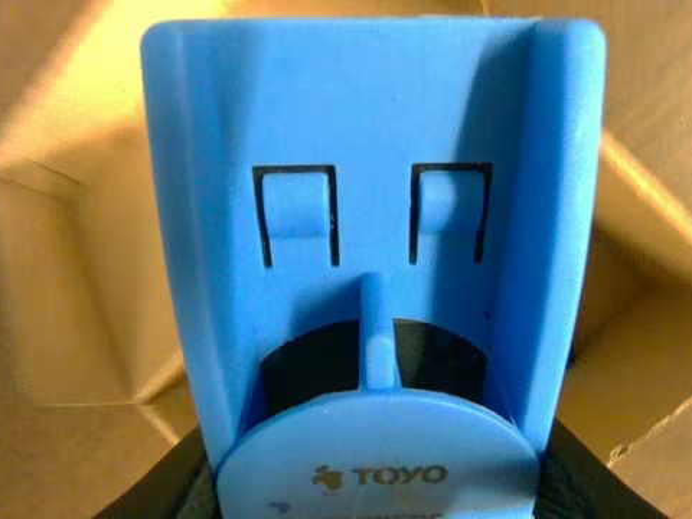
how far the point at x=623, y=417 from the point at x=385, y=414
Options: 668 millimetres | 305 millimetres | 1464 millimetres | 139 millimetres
139 millimetres
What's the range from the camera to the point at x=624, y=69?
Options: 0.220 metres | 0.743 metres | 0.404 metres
0.220 metres
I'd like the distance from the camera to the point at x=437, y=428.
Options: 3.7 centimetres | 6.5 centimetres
6.5 centimetres
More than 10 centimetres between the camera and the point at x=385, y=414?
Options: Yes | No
No
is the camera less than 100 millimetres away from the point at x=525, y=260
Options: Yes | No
Yes
